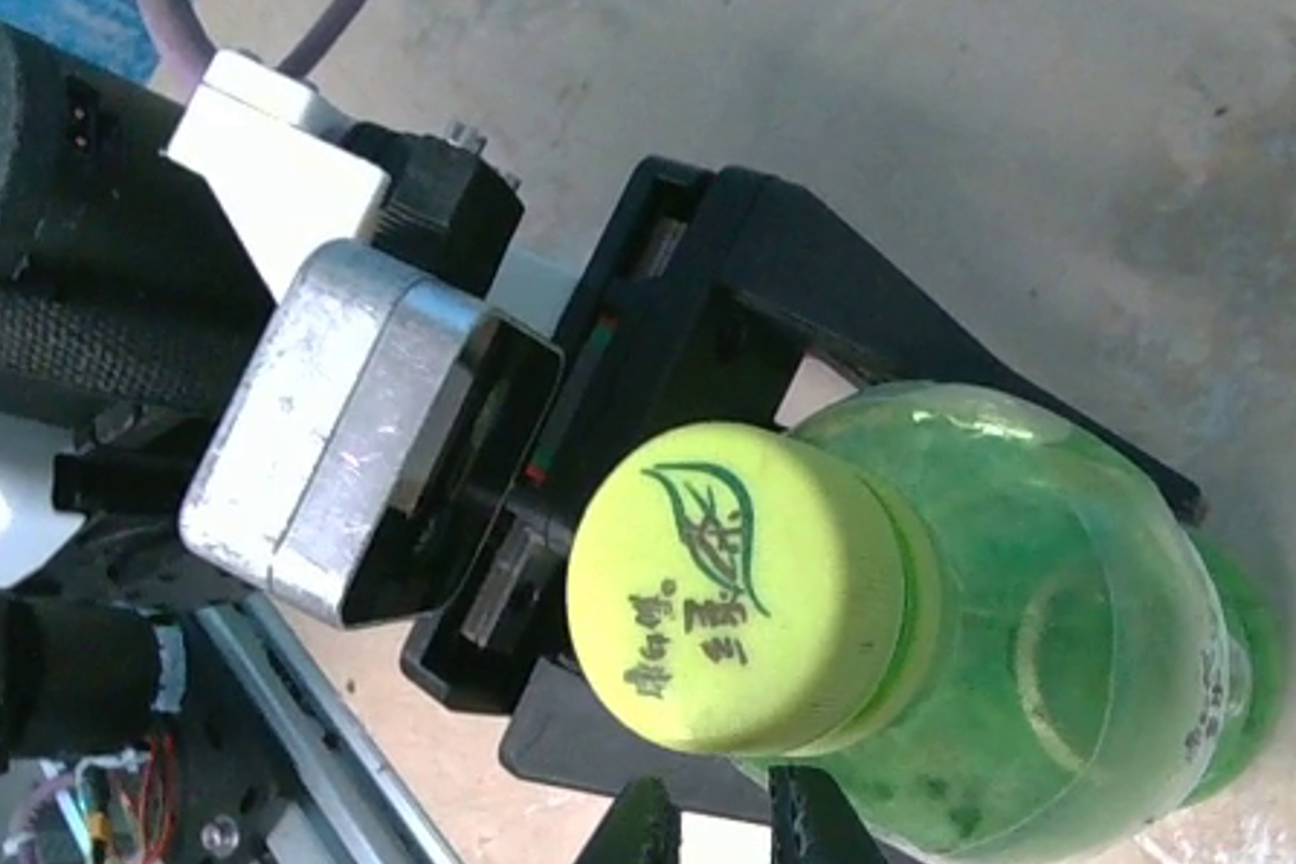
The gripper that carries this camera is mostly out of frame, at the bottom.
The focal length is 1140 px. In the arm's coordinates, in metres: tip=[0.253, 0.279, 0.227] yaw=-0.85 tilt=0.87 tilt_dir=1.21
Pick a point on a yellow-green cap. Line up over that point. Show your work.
Yellow-green cap: at (737, 590)
Where the gripper would land: (900, 806)
Gap right in the image ≈ 0.002 m
Gap up in the image ≈ 0.019 m
Image right, in the arm's axes = (cos(yaw), sin(yaw)) = (cos(-0.85), sin(-0.85)) = (0.660, -0.751)
Image up, in the arm's axes = (-sin(yaw), cos(yaw)) = (0.751, 0.660)
Move = gap right · image right + gap up · image up = 0.002 · (0.660, -0.751) + 0.019 · (0.751, 0.660) = (0.016, 0.011) m
New position = tip + move = (0.253, 0.279) + (0.016, 0.011) = (0.269, 0.290) m
Length of the move = √(0.016² + 0.011²) = 0.019 m
Lined up to begin with (within 0.02 m)? 0.019 < 0.02, so yes
